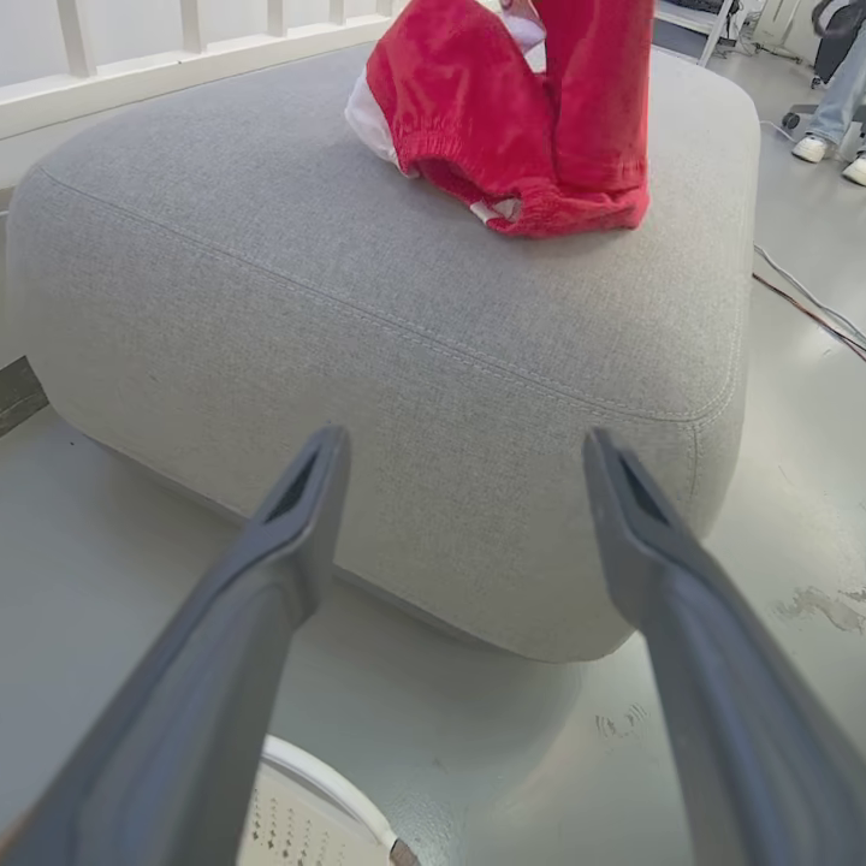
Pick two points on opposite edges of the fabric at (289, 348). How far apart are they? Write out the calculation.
Actual span ≈ 51.9 cm
Edge pixels: (22, 340), (743, 363)
Apparent span = √((743 − 22)² + (363 − 340)²) = 721 px
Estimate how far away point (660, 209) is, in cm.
45.2
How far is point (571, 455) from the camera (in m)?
0.325
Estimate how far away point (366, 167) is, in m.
0.402
